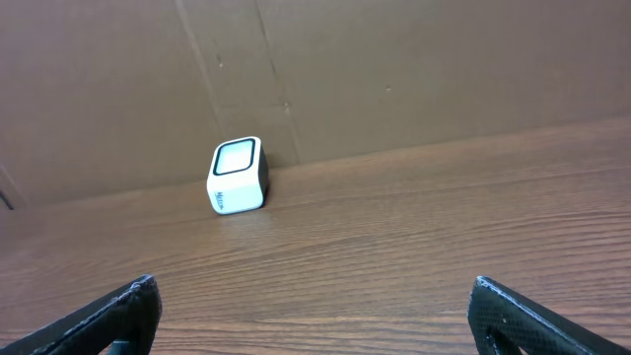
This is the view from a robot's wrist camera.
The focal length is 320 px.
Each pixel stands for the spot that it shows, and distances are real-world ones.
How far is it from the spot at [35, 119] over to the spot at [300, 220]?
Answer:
roughly 0.699 meters
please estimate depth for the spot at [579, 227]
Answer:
The depth is 0.337 meters.
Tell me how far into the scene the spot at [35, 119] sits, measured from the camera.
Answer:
Roughly 0.732 meters.
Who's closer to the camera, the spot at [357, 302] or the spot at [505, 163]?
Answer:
Should be the spot at [357, 302].
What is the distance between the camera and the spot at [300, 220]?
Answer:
Close to 0.478 meters.
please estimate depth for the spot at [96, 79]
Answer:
It's 0.660 meters away.
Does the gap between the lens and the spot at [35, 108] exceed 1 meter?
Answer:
nope
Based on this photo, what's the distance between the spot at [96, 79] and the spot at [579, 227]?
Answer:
0.842 meters or so.
